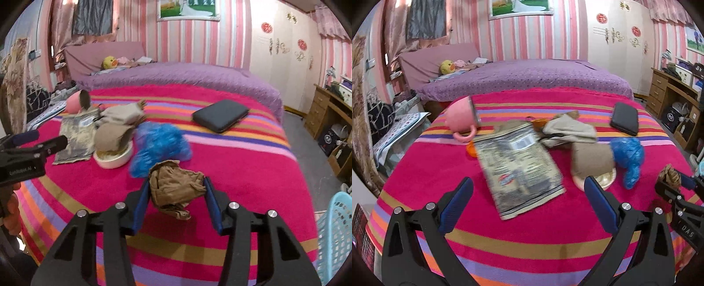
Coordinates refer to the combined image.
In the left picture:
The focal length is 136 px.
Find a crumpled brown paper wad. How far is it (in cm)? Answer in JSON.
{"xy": [176, 187], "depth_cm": 10.0}
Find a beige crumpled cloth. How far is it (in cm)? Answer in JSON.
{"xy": [123, 114], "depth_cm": 21.3}
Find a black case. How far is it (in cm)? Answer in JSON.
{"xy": [220, 114], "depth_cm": 28.4}
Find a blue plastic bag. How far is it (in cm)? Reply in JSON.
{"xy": [160, 145], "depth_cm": 16.5}
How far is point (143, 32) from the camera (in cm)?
226.4
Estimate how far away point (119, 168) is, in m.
0.18
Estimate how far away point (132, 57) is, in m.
2.21
